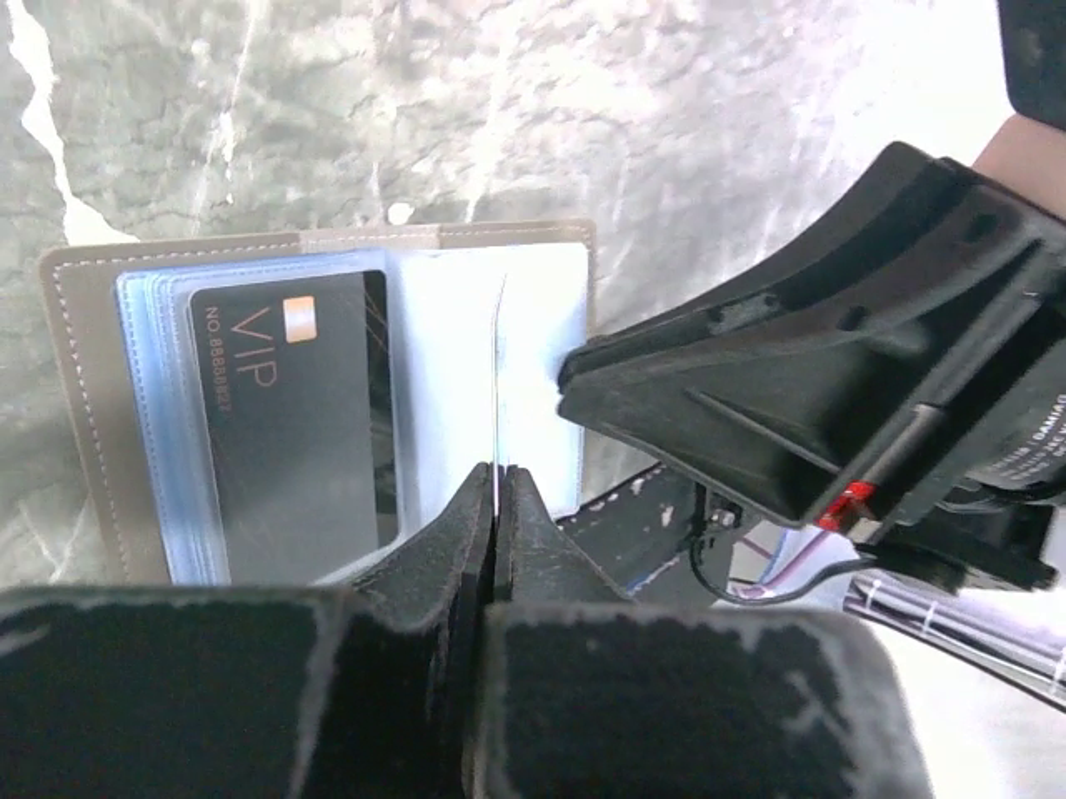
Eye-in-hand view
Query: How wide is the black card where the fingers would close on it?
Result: About 5.1 cm
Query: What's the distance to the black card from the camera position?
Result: About 16.4 cm
